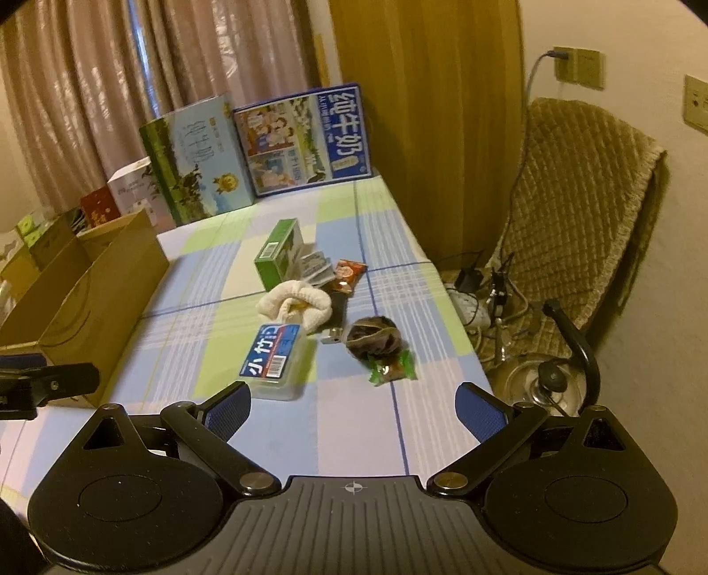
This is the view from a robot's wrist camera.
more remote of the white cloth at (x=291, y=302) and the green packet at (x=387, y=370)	the white cloth
